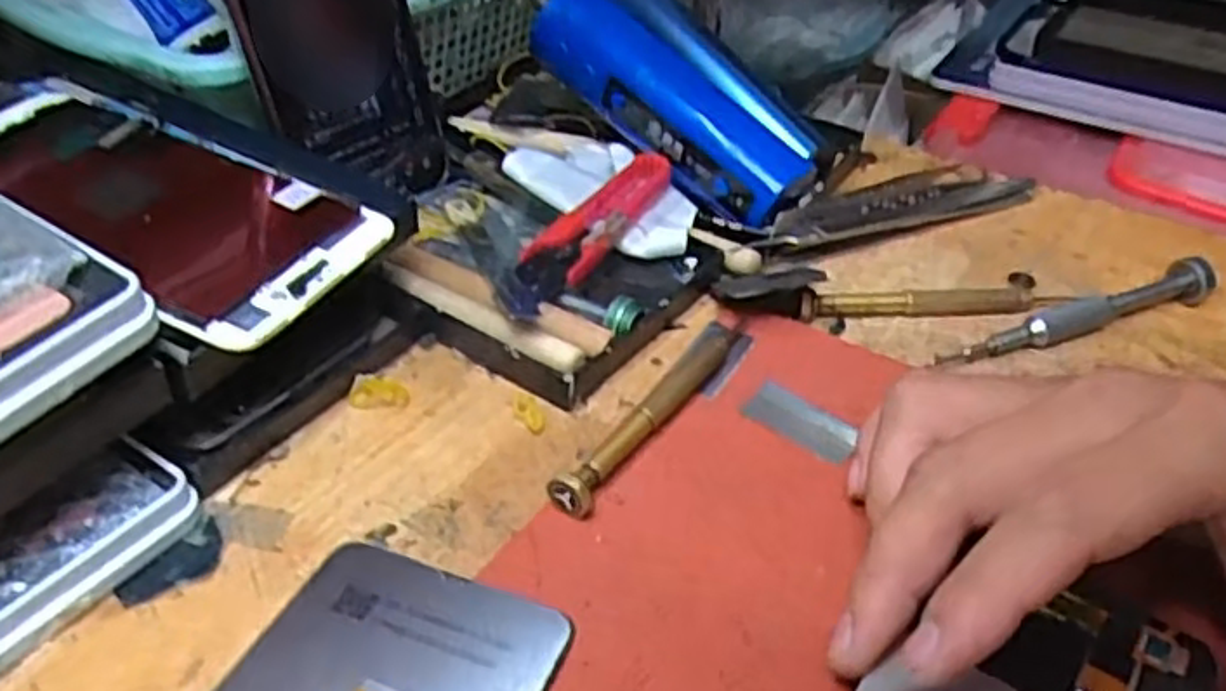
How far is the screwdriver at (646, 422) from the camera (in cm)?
32.2
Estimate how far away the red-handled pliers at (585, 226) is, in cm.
38.3
